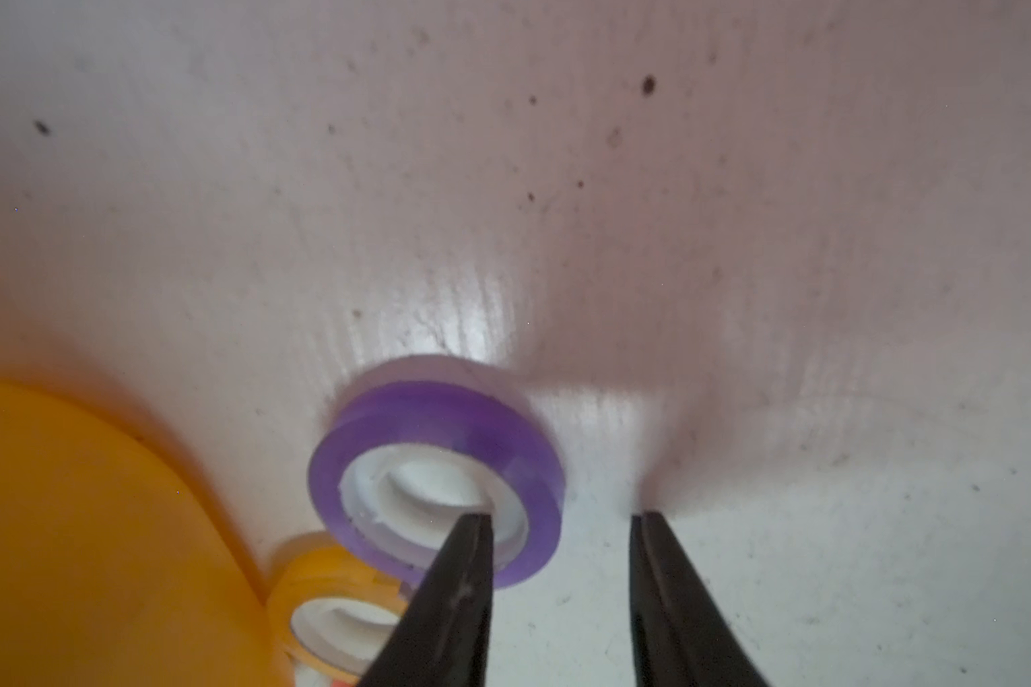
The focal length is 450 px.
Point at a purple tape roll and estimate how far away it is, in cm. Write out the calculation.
Position in the image: (427, 452)
Edges: (308, 477), (564, 489)
Size in pixels = √((564 - 308)² + (489 - 477)²) = 256 px
True size ≈ 5.4 cm
Distance from the camera = focal length · true size / size in pixels = 450 · 5.4 / 256 = 9.5 cm
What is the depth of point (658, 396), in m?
0.085
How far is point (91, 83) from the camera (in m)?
0.067
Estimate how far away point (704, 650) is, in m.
0.061
